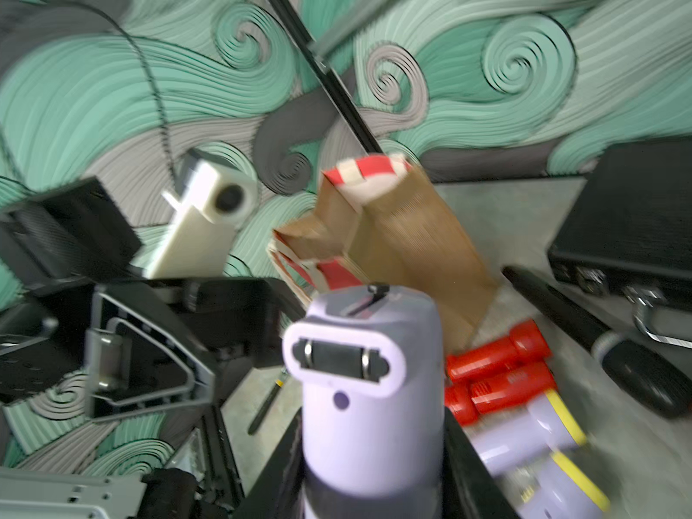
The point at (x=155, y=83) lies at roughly 60 centimetres from the camera.
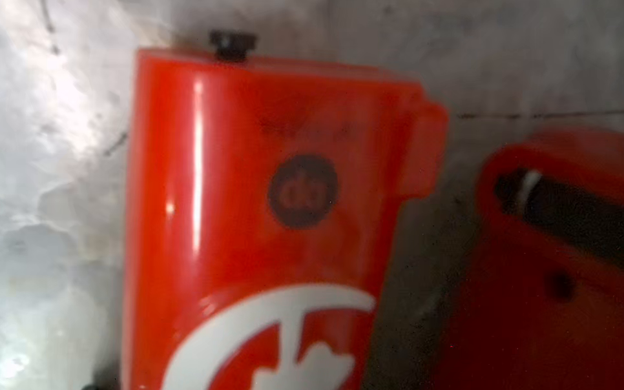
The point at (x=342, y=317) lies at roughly 6 centimetres from the camera.
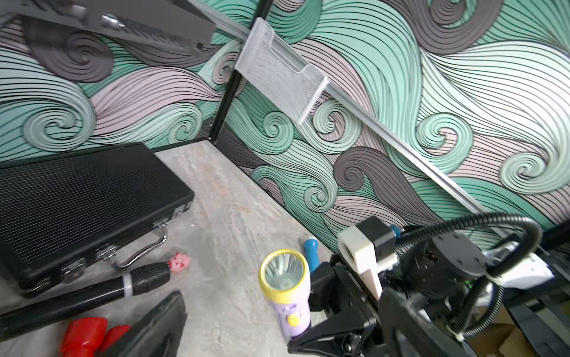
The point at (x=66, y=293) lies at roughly 30 centimetres from the camera.
